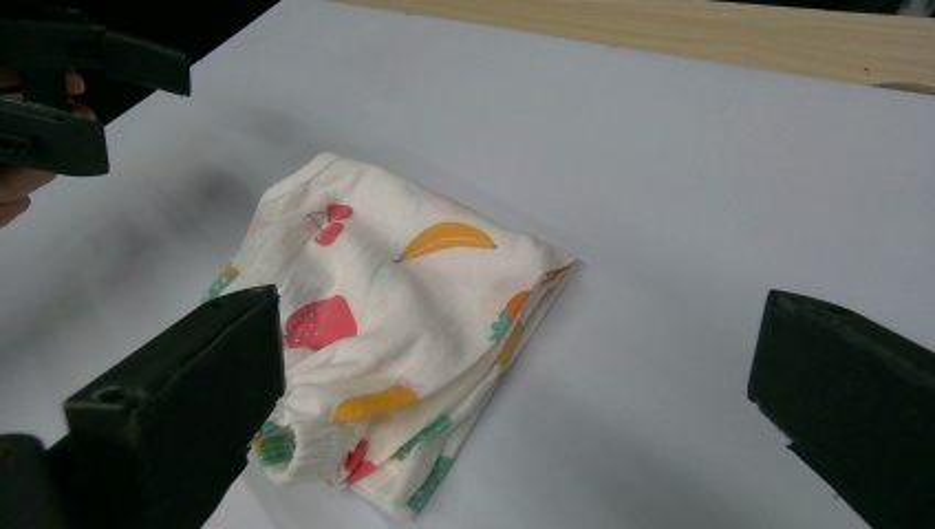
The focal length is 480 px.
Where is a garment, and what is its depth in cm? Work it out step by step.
Position in the image: (398, 318)
Opposite edges: (273, 481), (440, 195)
Size in pixels = sqrt((440 - 273)^2 + (481 - 195)^2) = 331 px
True size ≈ 13.9 cm
Depth = focal length * true size / size in pixels = 480 * 13.9 / 331 = 20.2 cm
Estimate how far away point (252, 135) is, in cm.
36.7
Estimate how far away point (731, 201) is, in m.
0.21
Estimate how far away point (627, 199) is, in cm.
22.4
